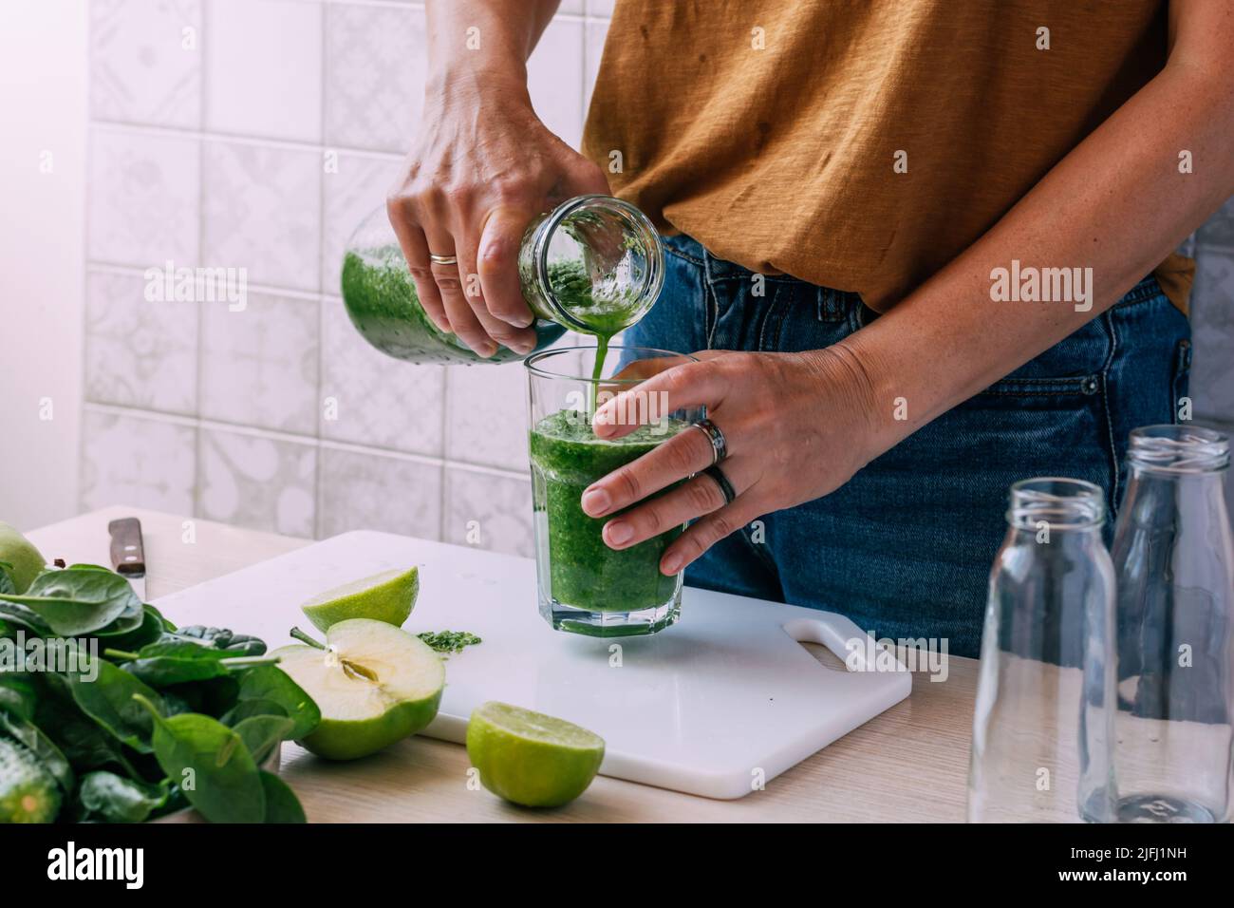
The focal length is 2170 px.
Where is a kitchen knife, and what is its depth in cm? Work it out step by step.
Pixel: (128, 553)
Edges: (121, 518), (142, 600)
Apparent span = √((142 − 121)² + (600 − 518)²) = 85 px
Physical span ≈ 5.4 cm
Depth = focal length × physical span / apparent span = 2170 × 5.4 / 85 = 137.9 cm
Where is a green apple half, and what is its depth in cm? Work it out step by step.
Pixel: (365, 686)
Edges: (292, 680), (444, 680)
Apparent span = 444 − 292 = 152 px
Physical span ≈ 7.6 cm
Depth = focal length × physical span / apparent span = 2170 × 7.6 / 152 = 108.5 cm
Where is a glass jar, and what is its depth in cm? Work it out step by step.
Pixel: (1045, 664)
Edges: (1036, 822), (1060, 479)
Apparent span = √((1060 − 1036)² + (822 − 479)²) = 344 px
Physical span ≈ 14.8 cm
Depth = focal length × physical span / apparent span = 2170 × 14.8 / 344 = 93.4 cm
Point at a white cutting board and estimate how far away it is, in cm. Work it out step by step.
Pixel: (637, 698)
Edges: (161, 599), (902, 698)
Apparent span = √((902 − 161)² + (698 − 599)²) = 748 px
Physical span ≈ 41.3 cm
Depth = focal length × physical span / apparent span = 2170 × 41.3 / 748 = 119.8 cm
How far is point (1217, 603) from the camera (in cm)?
95.5
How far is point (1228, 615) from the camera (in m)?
0.956
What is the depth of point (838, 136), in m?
1.287
